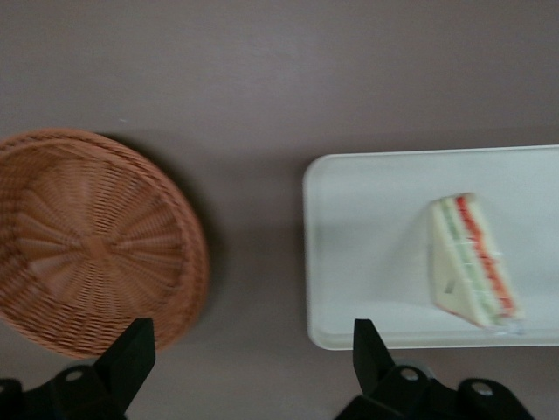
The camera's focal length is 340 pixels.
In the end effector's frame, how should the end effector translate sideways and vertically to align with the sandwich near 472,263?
right 21.5 centimetres and down 3.2 centimetres

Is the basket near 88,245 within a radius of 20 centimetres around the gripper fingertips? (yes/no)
no

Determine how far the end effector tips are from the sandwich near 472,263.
29.0 centimetres

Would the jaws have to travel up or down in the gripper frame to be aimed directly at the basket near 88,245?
down

